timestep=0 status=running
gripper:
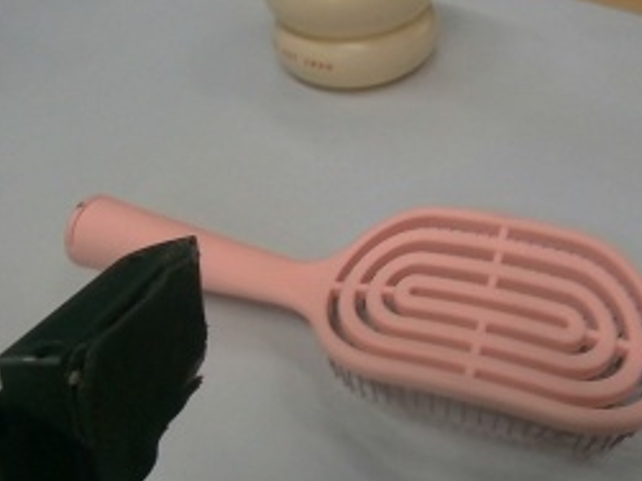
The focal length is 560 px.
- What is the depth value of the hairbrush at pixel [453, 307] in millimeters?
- About 178 millimetres.
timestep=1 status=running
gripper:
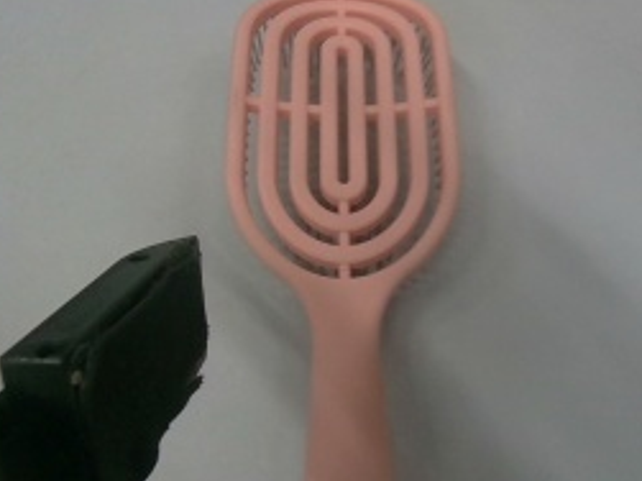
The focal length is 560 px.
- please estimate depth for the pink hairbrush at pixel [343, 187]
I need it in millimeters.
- About 172 millimetres.
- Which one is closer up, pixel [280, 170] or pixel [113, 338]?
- Pixel [113, 338].
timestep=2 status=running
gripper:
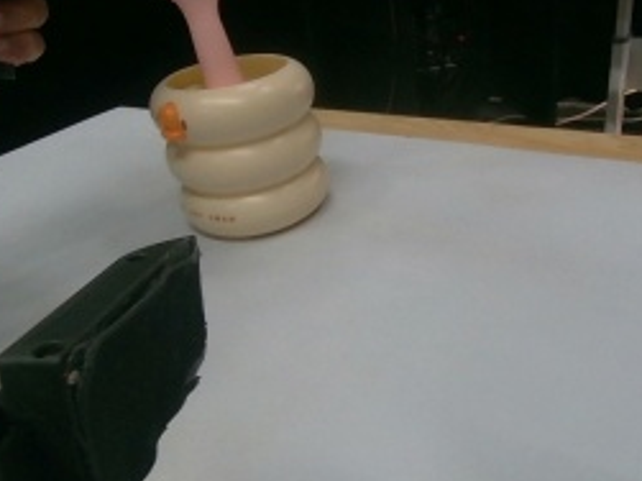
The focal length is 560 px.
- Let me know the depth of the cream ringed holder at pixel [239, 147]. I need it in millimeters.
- About 336 millimetres.
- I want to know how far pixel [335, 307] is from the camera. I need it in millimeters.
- About 294 millimetres.
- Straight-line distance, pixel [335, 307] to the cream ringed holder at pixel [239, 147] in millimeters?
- About 115 millimetres.
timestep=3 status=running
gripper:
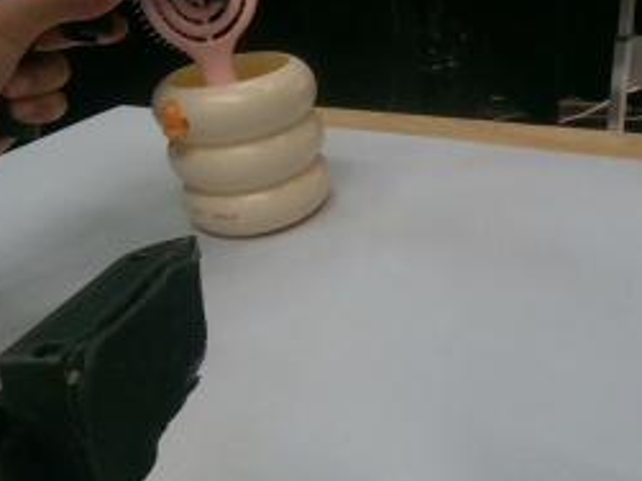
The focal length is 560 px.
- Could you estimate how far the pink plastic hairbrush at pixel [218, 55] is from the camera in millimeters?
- About 340 millimetres.
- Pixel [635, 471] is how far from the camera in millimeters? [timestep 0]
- About 164 millimetres.
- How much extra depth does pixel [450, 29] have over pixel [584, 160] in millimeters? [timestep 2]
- About 1534 millimetres.
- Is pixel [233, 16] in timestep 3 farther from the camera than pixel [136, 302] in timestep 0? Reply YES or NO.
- YES.
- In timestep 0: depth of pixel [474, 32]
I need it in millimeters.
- About 362 millimetres.
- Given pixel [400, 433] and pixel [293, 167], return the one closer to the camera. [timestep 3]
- Pixel [400, 433].
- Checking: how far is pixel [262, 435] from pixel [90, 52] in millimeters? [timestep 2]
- About 910 millimetres.
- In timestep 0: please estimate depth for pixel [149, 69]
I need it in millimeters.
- About 380 millimetres.
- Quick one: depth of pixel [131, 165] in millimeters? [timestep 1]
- About 213 millimetres.
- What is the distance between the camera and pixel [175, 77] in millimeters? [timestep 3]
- About 368 millimetres.
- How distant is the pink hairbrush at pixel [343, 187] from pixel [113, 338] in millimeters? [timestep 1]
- About 110 millimetres.
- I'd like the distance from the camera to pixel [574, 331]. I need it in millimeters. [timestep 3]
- About 245 millimetres.
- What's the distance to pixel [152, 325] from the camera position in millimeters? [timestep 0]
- About 77 millimetres.
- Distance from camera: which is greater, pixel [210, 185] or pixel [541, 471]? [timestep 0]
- Pixel [210, 185].
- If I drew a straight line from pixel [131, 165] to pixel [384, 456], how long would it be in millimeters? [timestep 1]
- About 138 millimetres.
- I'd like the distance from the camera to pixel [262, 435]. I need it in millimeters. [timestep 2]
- About 231 millimetres.
